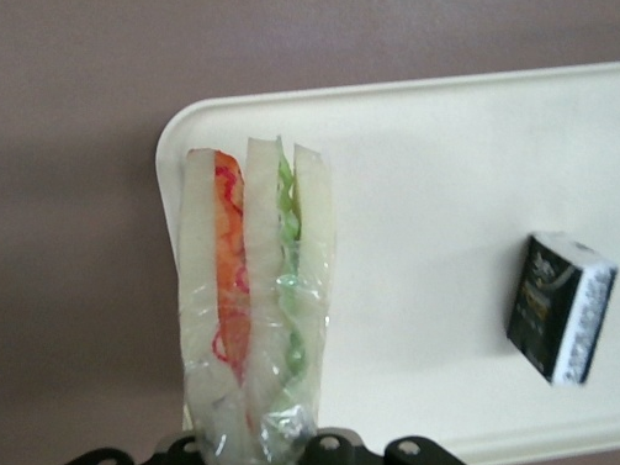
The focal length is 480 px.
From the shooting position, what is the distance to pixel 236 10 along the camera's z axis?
0.808ft

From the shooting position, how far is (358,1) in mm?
249

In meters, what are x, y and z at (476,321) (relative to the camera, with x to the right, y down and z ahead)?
(0.109, 0.058, 0.308)

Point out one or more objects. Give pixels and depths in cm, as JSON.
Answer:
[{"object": "sandwich", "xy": [250, 318], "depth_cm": 14.7}]

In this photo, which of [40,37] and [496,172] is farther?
[496,172]

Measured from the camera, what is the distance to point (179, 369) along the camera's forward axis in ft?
1.004

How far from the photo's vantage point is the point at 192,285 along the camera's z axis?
0.154 meters

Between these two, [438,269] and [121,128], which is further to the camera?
[438,269]

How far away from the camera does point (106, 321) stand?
292 mm

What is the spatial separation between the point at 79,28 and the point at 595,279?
0.292 metres

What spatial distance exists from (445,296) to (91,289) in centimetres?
21.7

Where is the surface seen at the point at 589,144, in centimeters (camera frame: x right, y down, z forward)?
(16.6, -5.2, 27.9)

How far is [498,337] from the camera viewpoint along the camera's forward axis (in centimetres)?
31.3

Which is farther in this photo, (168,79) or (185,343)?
(168,79)

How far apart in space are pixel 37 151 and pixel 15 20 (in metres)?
0.063

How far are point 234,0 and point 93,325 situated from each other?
0.203m

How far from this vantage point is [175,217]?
27.2 cm

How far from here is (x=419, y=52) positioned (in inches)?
10.17
